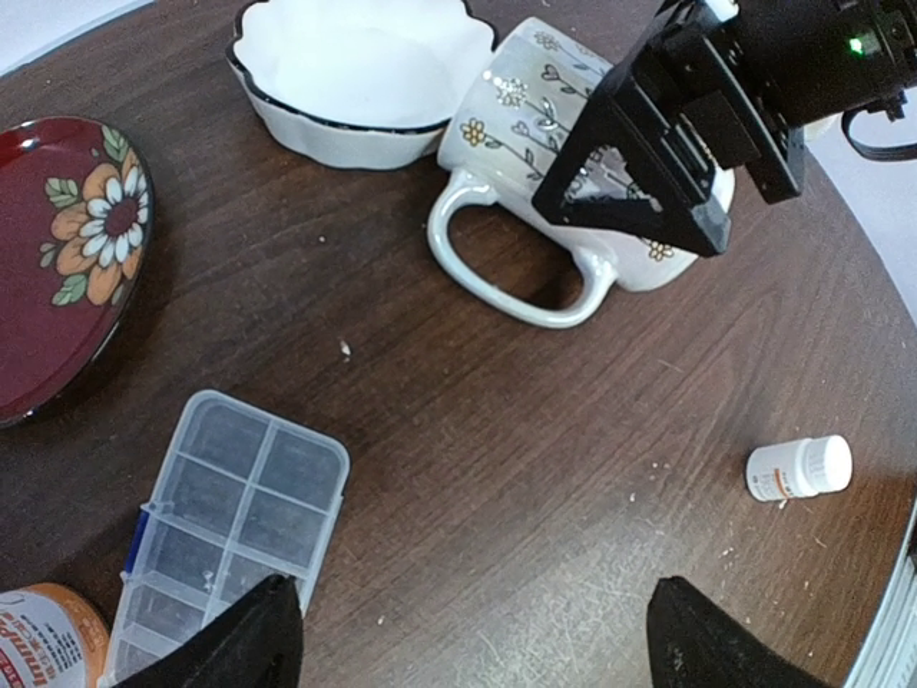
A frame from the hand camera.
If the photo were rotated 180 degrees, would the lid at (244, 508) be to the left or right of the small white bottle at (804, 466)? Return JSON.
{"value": "right"}

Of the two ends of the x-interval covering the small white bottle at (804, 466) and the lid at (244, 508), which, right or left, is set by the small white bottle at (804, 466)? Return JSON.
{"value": "right"}

